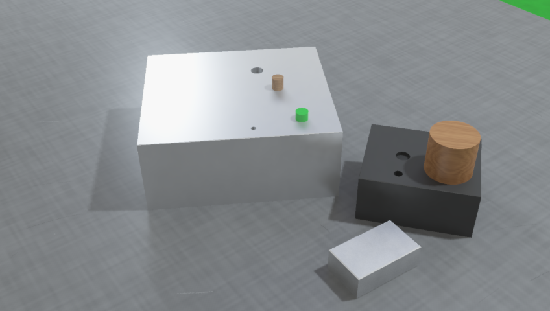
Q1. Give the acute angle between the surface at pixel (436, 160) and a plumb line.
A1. 0°

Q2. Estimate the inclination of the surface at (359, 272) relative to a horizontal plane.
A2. 0°

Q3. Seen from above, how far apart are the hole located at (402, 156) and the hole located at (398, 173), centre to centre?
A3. 3 centimeters

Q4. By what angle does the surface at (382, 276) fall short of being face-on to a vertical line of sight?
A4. 90°

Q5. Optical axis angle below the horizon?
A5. 37°

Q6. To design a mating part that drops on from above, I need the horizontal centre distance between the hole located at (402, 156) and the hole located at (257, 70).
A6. 18 centimeters

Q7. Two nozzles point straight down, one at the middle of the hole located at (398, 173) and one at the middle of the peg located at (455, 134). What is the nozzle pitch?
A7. 5 centimeters

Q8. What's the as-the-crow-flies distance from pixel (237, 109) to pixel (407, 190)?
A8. 18 centimeters

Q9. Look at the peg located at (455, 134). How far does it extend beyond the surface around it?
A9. 4 centimeters

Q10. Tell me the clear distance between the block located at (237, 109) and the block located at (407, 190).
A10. 2 centimeters

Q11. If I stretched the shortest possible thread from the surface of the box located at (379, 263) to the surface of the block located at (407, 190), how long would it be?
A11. 2 centimeters

